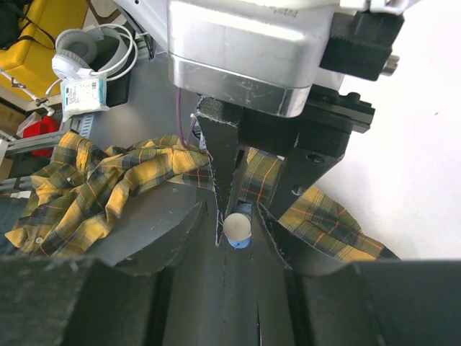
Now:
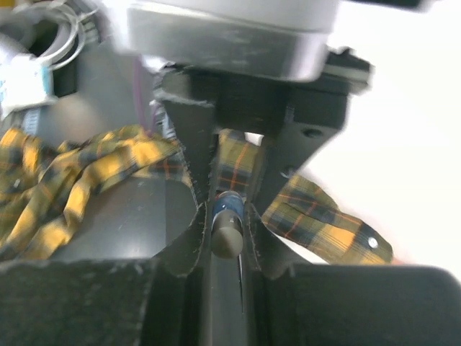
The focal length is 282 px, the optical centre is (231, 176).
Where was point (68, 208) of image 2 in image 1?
[108, 206]
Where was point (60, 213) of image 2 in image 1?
[102, 209]
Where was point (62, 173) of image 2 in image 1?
[106, 174]
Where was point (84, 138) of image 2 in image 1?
[128, 144]
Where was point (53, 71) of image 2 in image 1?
[108, 83]
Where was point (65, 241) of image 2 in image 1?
[103, 235]
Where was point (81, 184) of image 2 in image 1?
[122, 185]
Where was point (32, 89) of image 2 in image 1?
[89, 98]
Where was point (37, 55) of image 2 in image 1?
[95, 70]
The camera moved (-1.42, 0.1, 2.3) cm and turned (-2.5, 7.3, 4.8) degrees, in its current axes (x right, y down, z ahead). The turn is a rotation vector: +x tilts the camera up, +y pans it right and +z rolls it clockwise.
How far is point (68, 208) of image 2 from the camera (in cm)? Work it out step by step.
Match in image 1: (108, 206)
Lens distortion: small
Corrected for the turn = (108, 206) rotated by (2.5, -7.3, -4.8) degrees = (66, 208)
Parallax in x = 66 - 68 = -2 px, too small to triangulate
Estimated depth ≈ 51.7 cm
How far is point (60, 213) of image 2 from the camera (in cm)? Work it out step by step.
Match in image 1: (102, 209)
Lens distortion: small
Corrected for the turn = (102, 209) rotated by (2.5, -7.3, -4.8) degrees = (59, 211)
Parallax in y = 211 - 213 = -2 px, too small to triangulate
Estimated depth ≈ 52.9 cm
